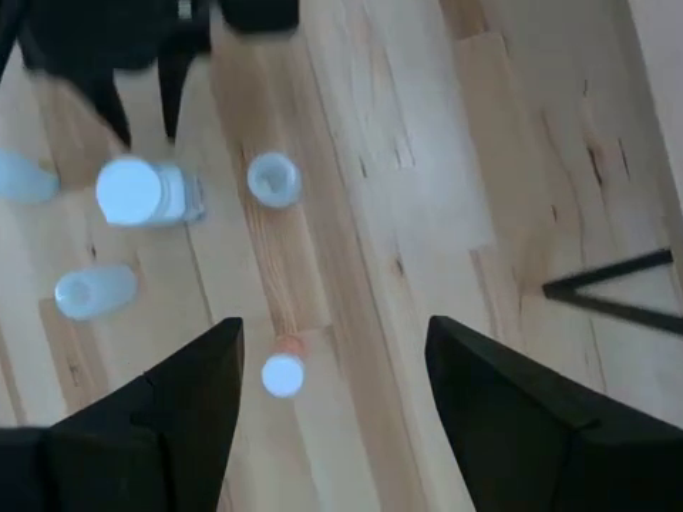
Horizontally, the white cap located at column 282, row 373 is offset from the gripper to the left.
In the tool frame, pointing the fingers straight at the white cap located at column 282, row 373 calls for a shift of 1.7 centimeters left and 11.3 centimeters down.
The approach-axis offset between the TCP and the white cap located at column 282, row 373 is 15.1 centimeters.
